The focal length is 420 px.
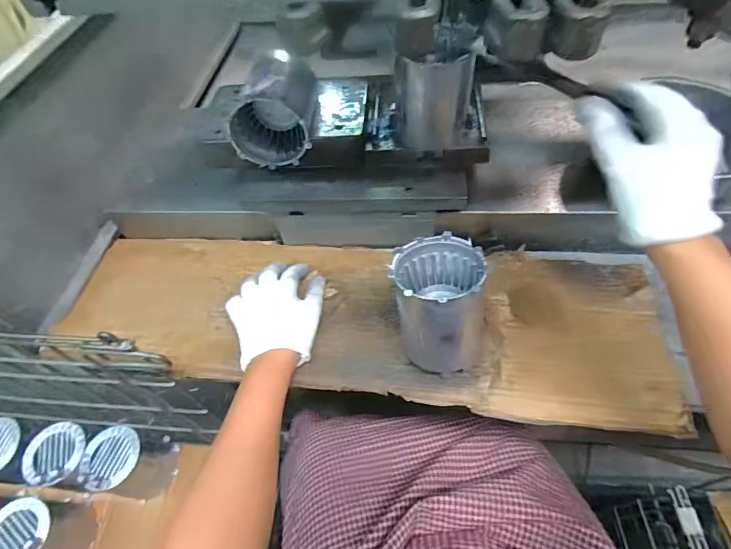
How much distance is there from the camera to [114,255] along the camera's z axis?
0.624m

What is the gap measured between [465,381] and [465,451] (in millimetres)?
193

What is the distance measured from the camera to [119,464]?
609mm

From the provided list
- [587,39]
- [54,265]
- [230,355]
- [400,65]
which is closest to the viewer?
[587,39]

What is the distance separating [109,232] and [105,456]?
0.336 m

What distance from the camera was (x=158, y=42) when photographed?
647mm

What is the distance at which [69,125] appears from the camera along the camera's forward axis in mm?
570

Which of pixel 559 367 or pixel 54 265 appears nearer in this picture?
pixel 559 367

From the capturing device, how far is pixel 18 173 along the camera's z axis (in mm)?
511

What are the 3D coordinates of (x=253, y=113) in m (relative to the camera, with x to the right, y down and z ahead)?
(-0.140, -0.202, 0.519)

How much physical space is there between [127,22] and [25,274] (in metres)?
0.385

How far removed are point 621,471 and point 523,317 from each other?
33.36 inches

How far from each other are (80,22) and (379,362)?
0.584 meters

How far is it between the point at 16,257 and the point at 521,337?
62.1 centimetres

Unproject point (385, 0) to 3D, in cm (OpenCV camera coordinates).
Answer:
(1.4, -18.2, 27.4)

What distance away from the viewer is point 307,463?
0.613 m

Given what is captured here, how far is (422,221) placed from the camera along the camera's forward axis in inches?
21.14

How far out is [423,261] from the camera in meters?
0.456

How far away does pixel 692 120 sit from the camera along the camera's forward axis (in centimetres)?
28.8

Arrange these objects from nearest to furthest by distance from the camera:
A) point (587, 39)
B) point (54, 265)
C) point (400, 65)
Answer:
point (587, 39), point (400, 65), point (54, 265)

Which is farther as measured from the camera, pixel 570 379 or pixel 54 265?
pixel 54 265

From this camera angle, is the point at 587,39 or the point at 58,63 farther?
the point at 58,63

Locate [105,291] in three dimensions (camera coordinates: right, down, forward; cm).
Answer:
(-35.3, 2.3, 56.9)
